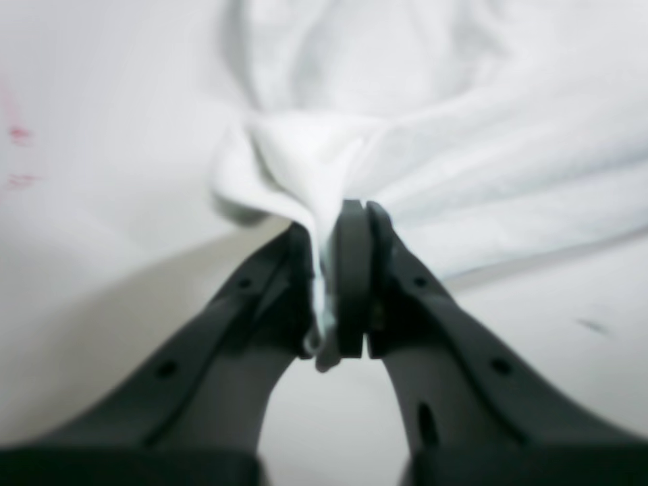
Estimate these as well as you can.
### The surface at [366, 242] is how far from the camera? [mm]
around 98 mm

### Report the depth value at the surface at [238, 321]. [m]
around 0.075 m

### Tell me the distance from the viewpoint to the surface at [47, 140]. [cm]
around 31.0 cm

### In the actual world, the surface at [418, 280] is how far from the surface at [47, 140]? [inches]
around 13.7 in

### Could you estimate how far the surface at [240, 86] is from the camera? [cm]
around 27.0 cm

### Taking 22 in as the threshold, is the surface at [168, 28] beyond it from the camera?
no

